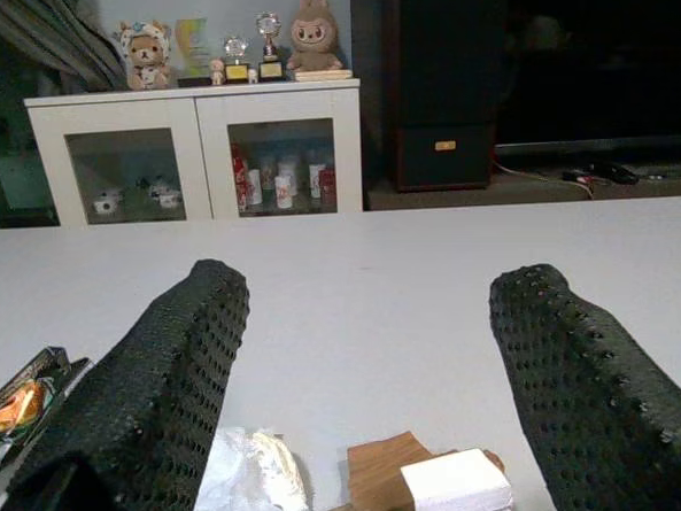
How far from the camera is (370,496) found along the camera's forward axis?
23.0cm

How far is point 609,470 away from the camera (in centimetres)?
6.6

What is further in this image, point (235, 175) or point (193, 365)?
point (235, 175)

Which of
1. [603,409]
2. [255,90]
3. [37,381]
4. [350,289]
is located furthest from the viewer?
[255,90]

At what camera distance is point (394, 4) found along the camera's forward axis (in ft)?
3.41

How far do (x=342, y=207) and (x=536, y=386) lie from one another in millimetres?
1048

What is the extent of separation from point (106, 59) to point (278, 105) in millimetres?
588

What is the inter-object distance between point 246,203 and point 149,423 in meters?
1.12

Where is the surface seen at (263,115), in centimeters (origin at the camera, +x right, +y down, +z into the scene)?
(-17.2, -31.4, 103.3)

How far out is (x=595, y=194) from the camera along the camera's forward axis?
3.669 feet

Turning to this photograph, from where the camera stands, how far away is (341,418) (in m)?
0.30

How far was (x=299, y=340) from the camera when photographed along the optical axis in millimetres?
383

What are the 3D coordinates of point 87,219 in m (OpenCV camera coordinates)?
(-0.607, -0.086, 1.112)

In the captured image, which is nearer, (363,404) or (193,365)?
(193,365)

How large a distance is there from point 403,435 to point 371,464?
3.0cm

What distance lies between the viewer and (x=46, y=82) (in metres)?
1.31

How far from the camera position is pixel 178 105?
1.01 meters

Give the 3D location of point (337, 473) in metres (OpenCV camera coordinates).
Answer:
(-0.002, 0.119, 0.258)

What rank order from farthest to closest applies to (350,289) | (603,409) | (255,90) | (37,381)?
(255,90)
(350,289)
(37,381)
(603,409)

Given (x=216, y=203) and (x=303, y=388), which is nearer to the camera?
(x=303, y=388)

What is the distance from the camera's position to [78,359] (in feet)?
1.12

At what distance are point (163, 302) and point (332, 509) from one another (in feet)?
0.61

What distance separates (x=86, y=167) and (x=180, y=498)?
119.0 cm
